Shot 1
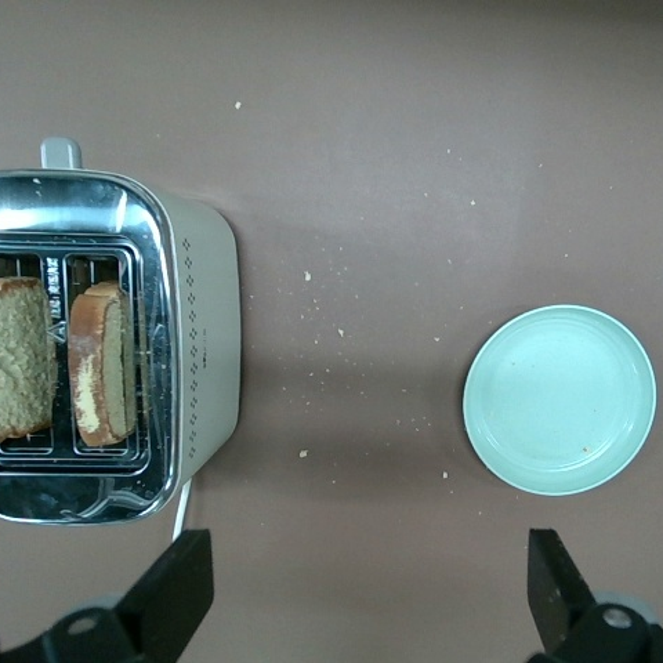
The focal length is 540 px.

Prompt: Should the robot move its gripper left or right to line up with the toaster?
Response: left

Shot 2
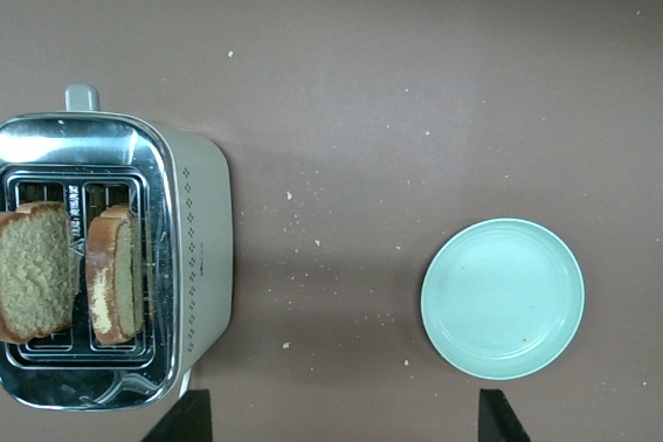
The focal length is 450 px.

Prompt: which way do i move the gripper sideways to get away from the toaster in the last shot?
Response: right

